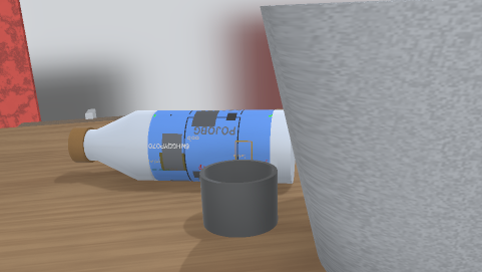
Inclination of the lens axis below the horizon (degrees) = 14
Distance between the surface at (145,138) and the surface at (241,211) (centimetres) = 12.0
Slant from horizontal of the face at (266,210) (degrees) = 90
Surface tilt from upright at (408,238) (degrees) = 13
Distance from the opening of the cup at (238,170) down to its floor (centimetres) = 3.0
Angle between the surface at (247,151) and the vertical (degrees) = 9
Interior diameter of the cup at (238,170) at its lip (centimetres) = 4.5
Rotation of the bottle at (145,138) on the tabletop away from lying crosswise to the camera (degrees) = 10
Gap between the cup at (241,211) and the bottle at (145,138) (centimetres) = 2.6
